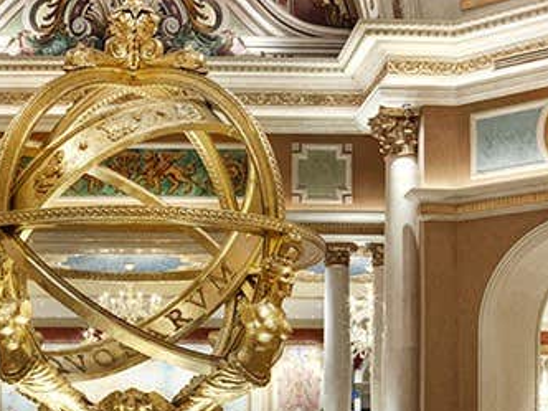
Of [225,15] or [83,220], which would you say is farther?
[225,15]

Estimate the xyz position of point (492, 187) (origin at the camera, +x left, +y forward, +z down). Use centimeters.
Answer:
(-224, 1184, -17)

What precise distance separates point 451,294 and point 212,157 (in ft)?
19.6

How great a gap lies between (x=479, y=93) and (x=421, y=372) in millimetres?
3031

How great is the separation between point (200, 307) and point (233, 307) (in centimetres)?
64

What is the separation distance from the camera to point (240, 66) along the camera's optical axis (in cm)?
1296

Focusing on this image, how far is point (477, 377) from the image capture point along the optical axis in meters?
11.9

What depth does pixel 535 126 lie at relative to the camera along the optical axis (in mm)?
11892

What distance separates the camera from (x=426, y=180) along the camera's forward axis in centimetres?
1223

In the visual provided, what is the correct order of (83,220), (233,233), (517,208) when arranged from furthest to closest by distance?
(517,208) → (233,233) → (83,220)

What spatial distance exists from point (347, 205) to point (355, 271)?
782 centimetres

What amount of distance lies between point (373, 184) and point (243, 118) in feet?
24.5

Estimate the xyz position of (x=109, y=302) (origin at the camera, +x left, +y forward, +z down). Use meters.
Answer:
(3.30, 21.78, 1.95)

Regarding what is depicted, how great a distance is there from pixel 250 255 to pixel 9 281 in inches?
55.3

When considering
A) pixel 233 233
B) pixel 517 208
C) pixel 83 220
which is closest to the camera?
pixel 83 220

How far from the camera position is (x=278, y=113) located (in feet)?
42.9

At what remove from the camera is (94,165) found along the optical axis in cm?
596

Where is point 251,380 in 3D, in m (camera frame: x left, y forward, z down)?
(0.12, 5.78, 0.93)

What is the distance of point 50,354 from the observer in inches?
244

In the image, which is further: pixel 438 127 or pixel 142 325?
pixel 438 127

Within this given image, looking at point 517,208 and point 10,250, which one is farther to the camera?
point 517,208

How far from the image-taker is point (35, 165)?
18.8 ft

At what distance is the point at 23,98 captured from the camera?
1275 cm
